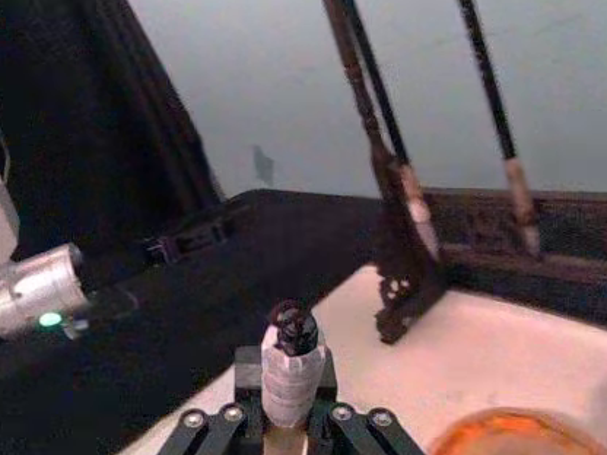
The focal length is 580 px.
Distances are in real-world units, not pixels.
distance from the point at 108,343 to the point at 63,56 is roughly 22.0 in
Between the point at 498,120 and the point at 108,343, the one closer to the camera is the point at 498,120.
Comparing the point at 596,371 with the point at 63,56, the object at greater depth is the point at 63,56.
